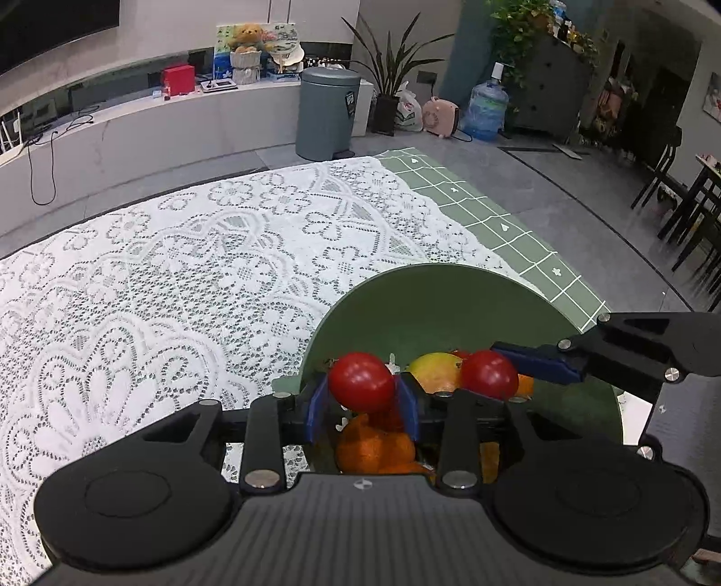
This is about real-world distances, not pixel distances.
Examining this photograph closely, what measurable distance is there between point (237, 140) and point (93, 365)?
1.36 m

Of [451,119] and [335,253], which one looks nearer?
[335,253]

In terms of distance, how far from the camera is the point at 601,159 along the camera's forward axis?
282.5cm

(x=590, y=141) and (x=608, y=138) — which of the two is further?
(x=608, y=138)

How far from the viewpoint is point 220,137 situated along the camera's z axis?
4.040 ft

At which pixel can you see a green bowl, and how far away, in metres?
[433,311], 0.236 metres

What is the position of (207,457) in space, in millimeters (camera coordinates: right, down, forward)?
(-39, 39, 71)

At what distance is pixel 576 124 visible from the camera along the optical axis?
2542 mm

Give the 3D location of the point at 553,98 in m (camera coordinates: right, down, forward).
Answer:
(1.618, -1.718, 2.119)

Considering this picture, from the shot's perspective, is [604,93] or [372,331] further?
[604,93]

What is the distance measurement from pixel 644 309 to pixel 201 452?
161.6 centimetres

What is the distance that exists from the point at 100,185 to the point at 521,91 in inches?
104.17

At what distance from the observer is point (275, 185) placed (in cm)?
41.2

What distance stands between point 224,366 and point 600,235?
186.1cm

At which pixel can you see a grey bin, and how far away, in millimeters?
[328,113], 1216 millimeters

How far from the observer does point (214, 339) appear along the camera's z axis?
9.76 inches

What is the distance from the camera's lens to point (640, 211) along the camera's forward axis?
198.7cm

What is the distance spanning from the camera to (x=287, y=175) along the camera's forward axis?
0.44m

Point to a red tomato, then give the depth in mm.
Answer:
[361, 382], 143 mm

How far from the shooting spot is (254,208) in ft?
1.22

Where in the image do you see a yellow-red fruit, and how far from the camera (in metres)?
[435, 372], 0.192 metres
